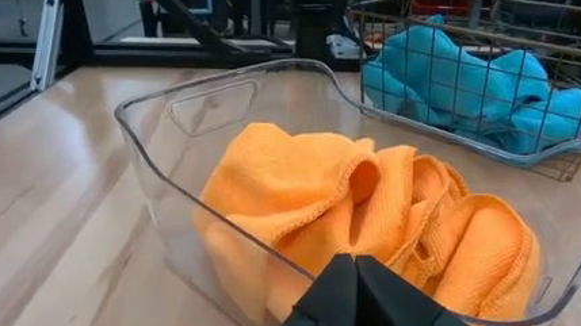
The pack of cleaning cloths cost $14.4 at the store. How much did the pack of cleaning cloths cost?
The pack of cleaning cloths cost $14.4.
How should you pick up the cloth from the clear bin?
Pinch a raised fold and lift gently.
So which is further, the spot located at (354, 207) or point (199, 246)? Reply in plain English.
Point (199, 246), it's more distant.
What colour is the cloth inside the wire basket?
The cloth in the wire basket is turquoise blue.
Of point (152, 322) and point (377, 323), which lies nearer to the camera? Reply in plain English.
Going with point (377, 323).
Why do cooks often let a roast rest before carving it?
Resting helps the meat keep its juices when it is cut.
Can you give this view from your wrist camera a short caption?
Cloths in a bin and a basket
